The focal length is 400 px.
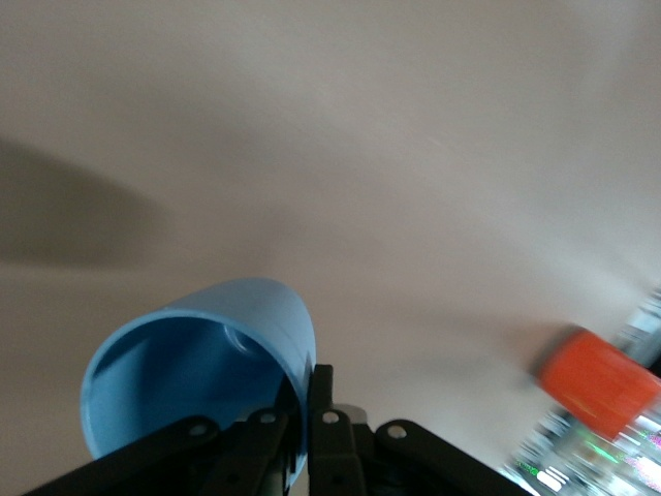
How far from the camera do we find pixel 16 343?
26.9 cm

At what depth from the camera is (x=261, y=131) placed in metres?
0.28

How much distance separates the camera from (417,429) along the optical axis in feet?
0.37

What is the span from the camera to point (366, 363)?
533 mm

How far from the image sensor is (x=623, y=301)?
1.11 metres

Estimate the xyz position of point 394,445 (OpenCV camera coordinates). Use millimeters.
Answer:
(16, 52, 107)

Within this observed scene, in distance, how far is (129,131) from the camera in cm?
24.0

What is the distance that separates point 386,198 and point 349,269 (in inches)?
3.21

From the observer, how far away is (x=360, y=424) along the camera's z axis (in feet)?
0.41

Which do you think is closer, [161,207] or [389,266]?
[161,207]

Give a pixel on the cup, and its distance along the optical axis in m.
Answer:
[197, 358], 0.201 m

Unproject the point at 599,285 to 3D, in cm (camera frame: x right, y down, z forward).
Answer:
(61.2, 7.7, 91.4)

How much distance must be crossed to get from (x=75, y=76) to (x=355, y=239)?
0.843 feet

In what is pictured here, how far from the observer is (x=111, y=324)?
0.30 m

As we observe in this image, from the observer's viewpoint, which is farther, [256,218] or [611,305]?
[611,305]

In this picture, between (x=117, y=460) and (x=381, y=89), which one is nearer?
(x=117, y=460)

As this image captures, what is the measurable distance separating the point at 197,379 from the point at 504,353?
29.51 inches

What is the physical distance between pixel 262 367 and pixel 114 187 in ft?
0.48
